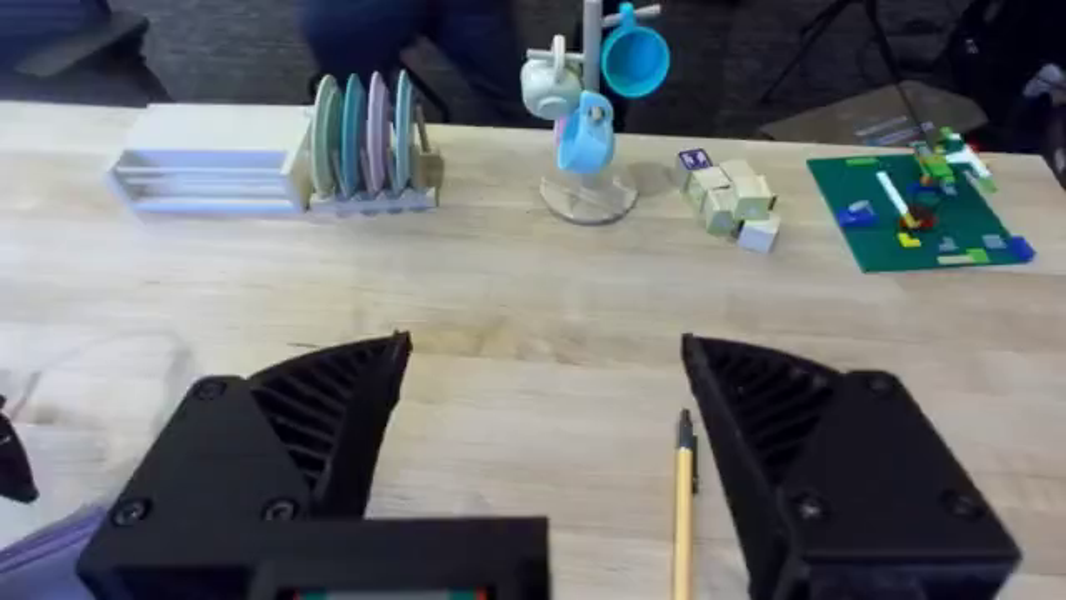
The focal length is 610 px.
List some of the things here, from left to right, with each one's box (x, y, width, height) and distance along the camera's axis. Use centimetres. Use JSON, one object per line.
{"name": "pastel plate", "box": [310, 75, 30, 122], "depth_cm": 58.7}
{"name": "pastel plate", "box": [340, 73, 26, 124], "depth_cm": 56.4}
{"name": "pastel plate", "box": [366, 72, 24, 121], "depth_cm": 56.1}
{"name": "pastel plate", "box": [393, 70, 20, 123], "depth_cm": 56.7}
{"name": "white mug", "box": [520, 35, 63, 85], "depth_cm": 53.0}
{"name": "blue mug", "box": [556, 90, 59, 85], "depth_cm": 52.6}
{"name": "blue mug", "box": [601, 3, 70, 95], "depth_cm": 53.2}
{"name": "yellow pen", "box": [673, 410, 25, 190], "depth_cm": 44.2}
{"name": "lego brick", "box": [678, 148, 35, 24], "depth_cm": 63.3}
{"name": "lego brick", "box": [720, 160, 36, 20], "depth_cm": 60.8}
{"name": "lego brick", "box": [733, 175, 42, 45], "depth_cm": 55.6}
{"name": "lego brick", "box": [736, 213, 45, 40], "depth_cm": 57.5}
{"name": "cardboard box", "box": [760, 82, 228, 65], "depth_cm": 162.5}
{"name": "green lego baseplate", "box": [808, 155, 216, 117], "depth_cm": 59.9}
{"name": "lego brick", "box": [1008, 235, 28, 27], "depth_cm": 58.4}

